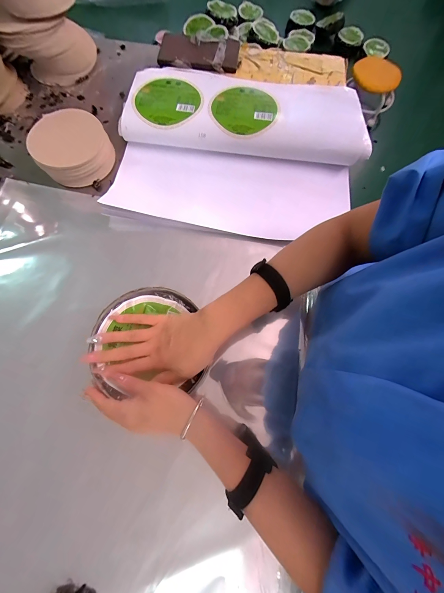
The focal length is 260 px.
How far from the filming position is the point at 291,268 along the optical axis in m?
0.368

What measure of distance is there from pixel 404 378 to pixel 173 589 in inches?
16.03

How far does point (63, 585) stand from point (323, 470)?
14.48 inches

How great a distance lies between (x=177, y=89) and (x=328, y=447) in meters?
0.680

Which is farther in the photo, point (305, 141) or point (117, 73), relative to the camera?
point (117, 73)

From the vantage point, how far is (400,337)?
0.212 meters

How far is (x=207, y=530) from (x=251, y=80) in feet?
2.760

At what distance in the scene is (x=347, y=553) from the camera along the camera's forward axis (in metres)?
0.244

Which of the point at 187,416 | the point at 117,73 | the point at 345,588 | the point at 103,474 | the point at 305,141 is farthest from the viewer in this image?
the point at 117,73

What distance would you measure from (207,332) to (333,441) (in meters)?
0.186

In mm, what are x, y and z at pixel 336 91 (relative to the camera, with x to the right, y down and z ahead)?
(246, -441, 566)

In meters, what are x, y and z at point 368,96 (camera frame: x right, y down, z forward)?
(0.707, -0.961, 1.263)

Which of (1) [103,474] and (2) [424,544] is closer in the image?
(2) [424,544]

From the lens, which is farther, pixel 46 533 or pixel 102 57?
pixel 102 57

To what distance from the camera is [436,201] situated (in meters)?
0.242

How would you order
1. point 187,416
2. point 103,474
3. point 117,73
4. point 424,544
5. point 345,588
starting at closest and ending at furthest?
point 424,544
point 345,588
point 187,416
point 103,474
point 117,73

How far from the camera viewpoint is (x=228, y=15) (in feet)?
4.180

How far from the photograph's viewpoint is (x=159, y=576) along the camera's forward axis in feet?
1.125

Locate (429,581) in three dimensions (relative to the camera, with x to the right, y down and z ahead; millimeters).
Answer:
(135, 185, 171)

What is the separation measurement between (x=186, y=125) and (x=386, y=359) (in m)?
0.539

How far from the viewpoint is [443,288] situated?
0.196m

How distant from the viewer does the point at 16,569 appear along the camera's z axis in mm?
338

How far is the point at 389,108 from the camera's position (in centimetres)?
132.6
